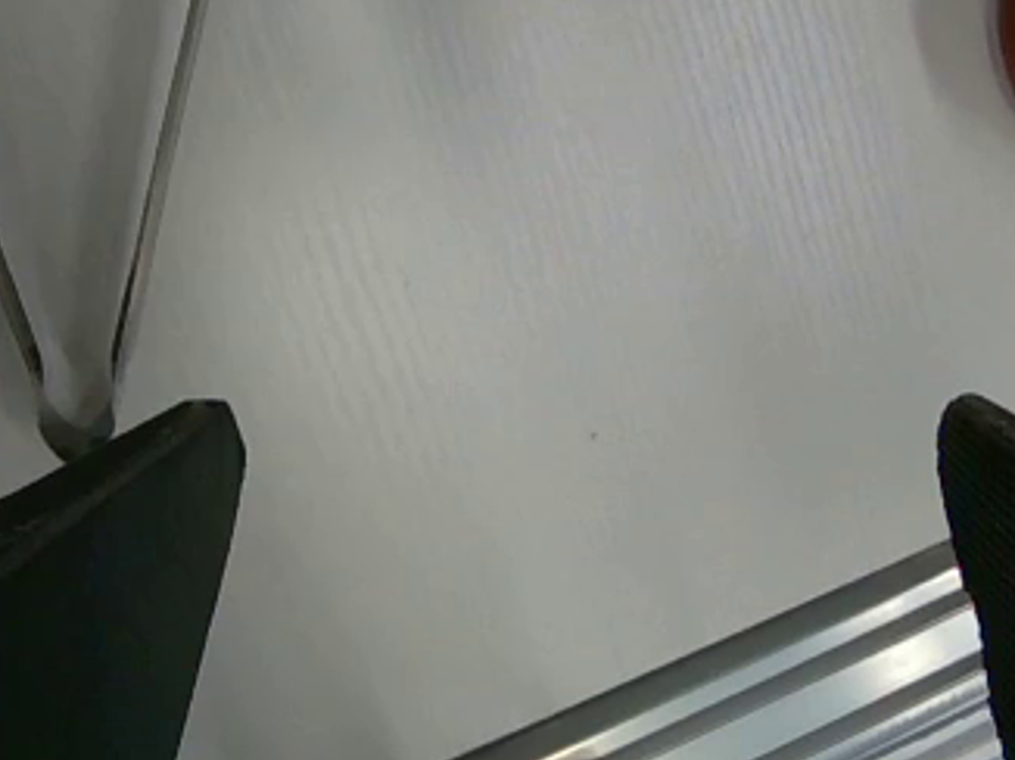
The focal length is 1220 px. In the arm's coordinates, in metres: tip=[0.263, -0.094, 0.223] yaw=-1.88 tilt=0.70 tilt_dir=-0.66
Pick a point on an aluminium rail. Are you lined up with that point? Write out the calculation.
Aluminium rail: pixel (867, 680)
Going straight down, the gripper lands at: (376, 186)
Error right in the picture ≈ 0.172 m
Error up in the picture ≈ -0.192 m
Picture right, in the arm's axes = (cos(yaw), sin(yaw)) = (cos(-1.88), sin(-1.88)) = (-0.304, -0.953)
Picture up, in the arm's axes = (-sin(yaw), cos(yaw)) = (0.953, -0.304)
Move = error right × picture right + error up × picture up = 0.172 × (-0.304, -0.953) + (-0.192) × (0.953, -0.304) = (-0.235, -0.106) m
New position = tip + move = (0.263, -0.094) + (-0.235, -0.106) = (0.028, -0.200) m
Distance to move = √((-0.235)² + (-0.106)²) = 0.258 m
Lined up (within 0.02 m)? 0.258 ≥ 0.02, so no
